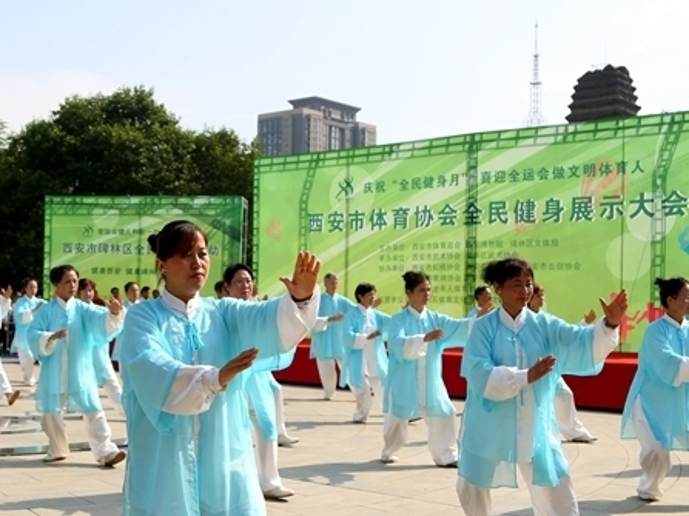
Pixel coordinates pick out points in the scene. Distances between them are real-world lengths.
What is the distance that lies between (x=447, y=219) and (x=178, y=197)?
21.9 feet

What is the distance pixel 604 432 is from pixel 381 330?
9.58 ft

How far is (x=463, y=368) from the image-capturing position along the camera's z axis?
5.21m

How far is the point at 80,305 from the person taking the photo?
8.31 metres

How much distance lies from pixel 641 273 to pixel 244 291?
7950 mm

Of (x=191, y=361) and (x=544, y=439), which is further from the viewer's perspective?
(x=544, y=439)

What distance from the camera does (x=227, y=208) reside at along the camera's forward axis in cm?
1913

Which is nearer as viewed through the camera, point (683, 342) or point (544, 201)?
point (683, 342)

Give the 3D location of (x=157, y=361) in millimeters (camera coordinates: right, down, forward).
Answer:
(-633, 350, 3215)

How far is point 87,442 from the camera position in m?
9.12

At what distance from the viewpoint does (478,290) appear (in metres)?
9.64

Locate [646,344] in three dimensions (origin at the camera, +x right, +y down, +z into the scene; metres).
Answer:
(2.10, 0.61, 6.86)

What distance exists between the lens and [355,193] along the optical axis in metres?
16.2

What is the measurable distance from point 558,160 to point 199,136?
1835 centimetres

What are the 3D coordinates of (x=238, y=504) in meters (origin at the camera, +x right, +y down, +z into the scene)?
(-0.37, 0.86, 3.29)

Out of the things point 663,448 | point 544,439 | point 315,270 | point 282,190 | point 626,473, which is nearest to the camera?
point 315,270

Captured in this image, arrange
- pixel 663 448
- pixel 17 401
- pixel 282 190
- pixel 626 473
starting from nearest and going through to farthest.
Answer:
pixel 663 448 < pixel 626 473 < pixel 17 401 < pixel 282 190

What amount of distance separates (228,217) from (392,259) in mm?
4659

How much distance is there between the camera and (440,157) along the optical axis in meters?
15.2

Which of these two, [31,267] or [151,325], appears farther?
[31,267]

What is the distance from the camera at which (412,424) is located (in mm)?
11706

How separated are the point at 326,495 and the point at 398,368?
185 cm

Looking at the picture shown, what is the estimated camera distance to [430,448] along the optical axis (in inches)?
335
